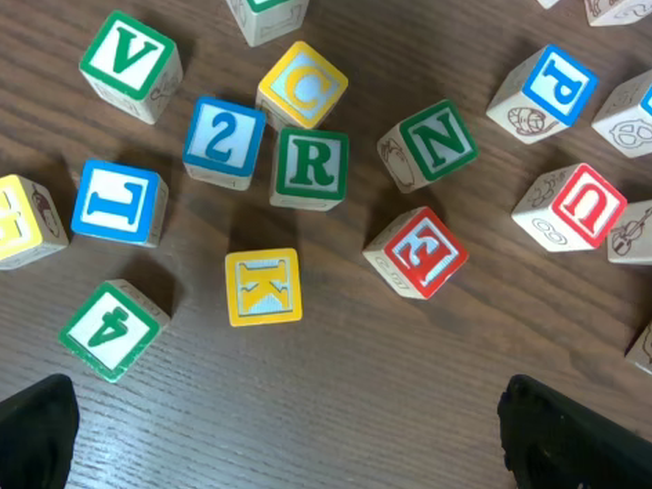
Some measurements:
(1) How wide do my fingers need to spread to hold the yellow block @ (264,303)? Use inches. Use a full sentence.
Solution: The real width of the yellow block @ (264,303) is roughly 1 inch.
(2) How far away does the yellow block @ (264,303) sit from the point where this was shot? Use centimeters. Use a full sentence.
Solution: The yellow block @ (264,303) appears at a camera distance of 18 centimeters.
